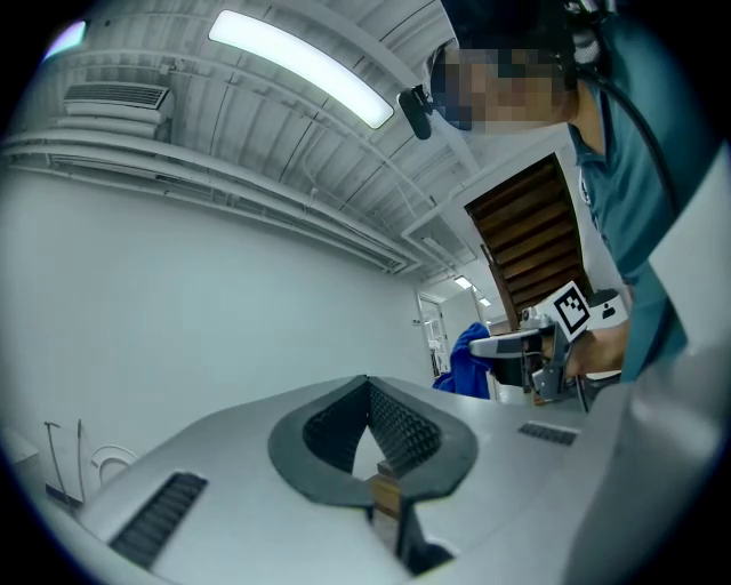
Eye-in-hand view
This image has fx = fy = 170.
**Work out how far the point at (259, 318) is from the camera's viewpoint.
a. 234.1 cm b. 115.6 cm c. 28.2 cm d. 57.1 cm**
b

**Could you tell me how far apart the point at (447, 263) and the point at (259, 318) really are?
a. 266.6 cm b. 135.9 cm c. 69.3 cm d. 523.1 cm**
a

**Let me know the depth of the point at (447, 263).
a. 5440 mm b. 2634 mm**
b

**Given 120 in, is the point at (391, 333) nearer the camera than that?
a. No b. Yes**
b

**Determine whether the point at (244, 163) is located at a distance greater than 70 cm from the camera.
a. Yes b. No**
a

